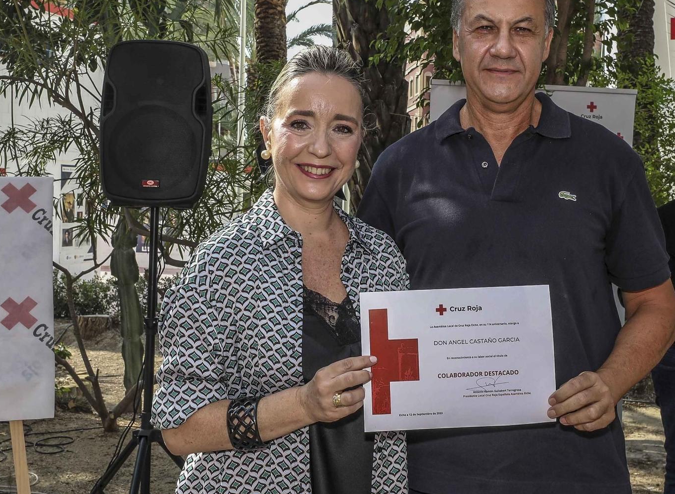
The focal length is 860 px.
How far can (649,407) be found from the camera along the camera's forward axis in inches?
322

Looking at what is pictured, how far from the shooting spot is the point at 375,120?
2.04 metres

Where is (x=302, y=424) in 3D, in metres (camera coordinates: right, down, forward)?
(-0.06, 0.30, 1.46)

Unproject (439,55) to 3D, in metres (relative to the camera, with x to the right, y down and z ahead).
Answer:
(0.60, -1.12, 4.98)

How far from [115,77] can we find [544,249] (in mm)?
2626

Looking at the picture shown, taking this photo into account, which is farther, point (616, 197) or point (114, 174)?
point (114, 174)

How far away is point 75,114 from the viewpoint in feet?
19.1

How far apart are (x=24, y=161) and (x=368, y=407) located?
5895mm

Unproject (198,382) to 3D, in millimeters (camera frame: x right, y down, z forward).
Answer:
(-246, 239, 1514)

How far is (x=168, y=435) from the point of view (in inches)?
59.6

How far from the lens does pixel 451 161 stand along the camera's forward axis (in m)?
1.85

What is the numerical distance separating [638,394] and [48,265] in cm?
683

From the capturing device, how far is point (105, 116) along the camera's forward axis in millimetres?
3814

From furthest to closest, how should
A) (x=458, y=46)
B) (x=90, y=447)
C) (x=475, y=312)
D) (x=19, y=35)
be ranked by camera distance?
(x=90, y=447)
(x=19, y=35)
(x=458, y=46)
(x=475, y=312)

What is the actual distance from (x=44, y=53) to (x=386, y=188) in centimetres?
435

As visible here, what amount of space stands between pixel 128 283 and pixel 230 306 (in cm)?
558

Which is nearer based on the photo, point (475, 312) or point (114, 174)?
point (475, 312)

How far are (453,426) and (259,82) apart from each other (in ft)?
17.3

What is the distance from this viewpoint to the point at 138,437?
3.67 m

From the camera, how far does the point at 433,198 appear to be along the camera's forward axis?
183 cm

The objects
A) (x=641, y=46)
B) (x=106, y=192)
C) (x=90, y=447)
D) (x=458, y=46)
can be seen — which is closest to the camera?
(x=458, y=46)

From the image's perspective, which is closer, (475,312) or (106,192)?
(475,312)

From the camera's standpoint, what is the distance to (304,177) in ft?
5.47
